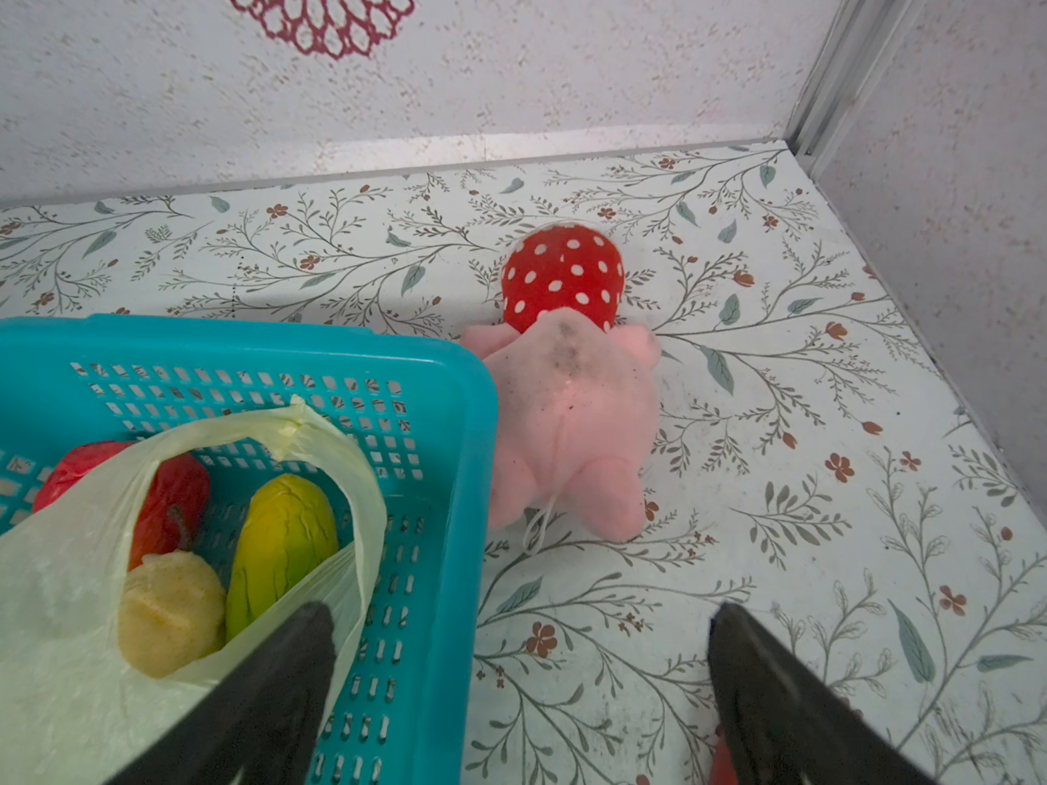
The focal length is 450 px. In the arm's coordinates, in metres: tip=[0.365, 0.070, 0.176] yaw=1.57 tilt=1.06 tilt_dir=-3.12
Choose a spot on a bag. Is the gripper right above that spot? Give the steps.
Bag: pixel (17, 697)
Spot straight below the gripper: (532, 669)
Error right in the image ~ -0.184 m
Error up in the image ~ -0.009 m
Image right, in the arm's axes = (cos(yaw), sin(yaw)) = (cos(1.57), sin(1.57)) = (0.001, 1.000)
Image up, in the arm's axes = (-sin(yaw), cos(yaw)) = (-1.000, 0.001)
Move = error right * image right + error up * image up = -0.184 * (0.001, 1.000) + (-0.009) * (-1.000, 0.001) = (0.009, -0.184) m
Target = tip + move = (0.365, 0.070) + (0.009, -0.184) = (0.374, -0.114) m
Length of the move = sqrt(0.009**2 + (-0.184)**2) = 0.184 m
Lined up (within 0.02 m)? 0.184 >= 0.02, so no
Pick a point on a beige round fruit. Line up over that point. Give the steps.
Beige round fruit: pixel (173, 594)
Spot straight below the gripper: (532, 669)
Error right in the image ~ -0.153 m
Error up in the image ~ 0.024 m
Image right, in the arm's axes = (cos(yaw), sin(yaw)) = (cos(1.57), sin(1.57)) = (0.001, 1.000)
Image up, in the arm's axes = (-sin(yaw), cos(yaw)) = (-1.000, 0.001)
Move = error right * image right + error up * image up = -0.153 * (0.001, 1.000) + 0.024 * (-1.000, 0.001) = (-0.024, -0.153) m
Target = tip + move = (0.365, 0.070) + (-0.024, -0.153) = (0.341, -0.083) m
Length of the move = sqrt((-0.024)**2 + (-0.153)**2) = 0.155 m
Lined up already (within 0.02 m)? 0.155 >= 0.02, so no
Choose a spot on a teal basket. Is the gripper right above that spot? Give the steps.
Teal basket: pixel (31, 388)
Spot straight below the gripper: (532, 669)
Error right in the image ~ -0.247 m
Error up in the image ~ 0.111 m
Image right, in the arm's axes = (cos(yaw), sin(yaw)) = (cos(1.57), sin(1.57)) = (0.001, 1.000)
Image up, in the arm's axes = (-sin(yaw), cos(yaw)) = (-1.000, 0.001)
Move = error right * image right + error up * image up = -0.247 * (0.001, 1.000) + 0.111 * (-1.000, 0.001) = (-0.111, -0.247) m
Target = tip + move = (0.365, 0.070) + (-0.111, -0.247) = (0.254, -0.177) m
Length of the move = sqrt((-0.111)**2 + (-0.247)**2) = 0.271 m
Lined up (within 0.02 m)? 0.271 >= 0.02, so no
